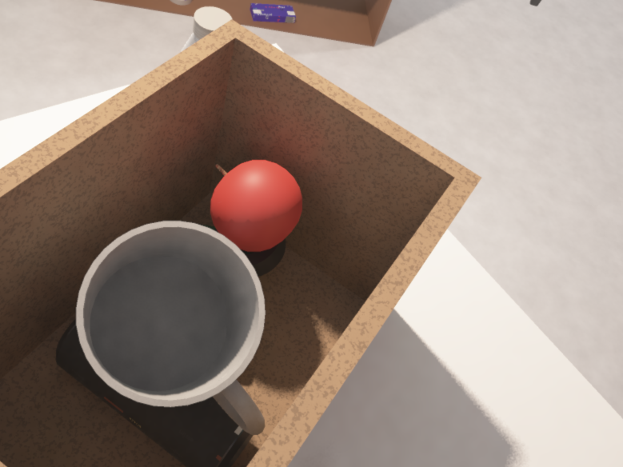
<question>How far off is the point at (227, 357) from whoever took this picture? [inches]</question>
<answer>I'd estimate 14.0 in.</answer>
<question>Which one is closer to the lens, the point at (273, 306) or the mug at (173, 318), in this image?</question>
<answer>The nearer one is the mug at (173, 318).</answer>
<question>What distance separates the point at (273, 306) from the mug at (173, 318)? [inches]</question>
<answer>About 4.8 in, straight-line.</answer>
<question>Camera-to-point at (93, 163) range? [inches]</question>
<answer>That's 14.0 in.</answer>
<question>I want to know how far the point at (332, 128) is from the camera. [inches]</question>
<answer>The camera is 16.4 in from the point at (332, 128).</answer>
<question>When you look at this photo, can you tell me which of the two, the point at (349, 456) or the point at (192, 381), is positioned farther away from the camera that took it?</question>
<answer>The point at (349, 456).</answer>
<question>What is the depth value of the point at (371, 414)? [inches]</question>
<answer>Maybe 18.2 in.</answer>
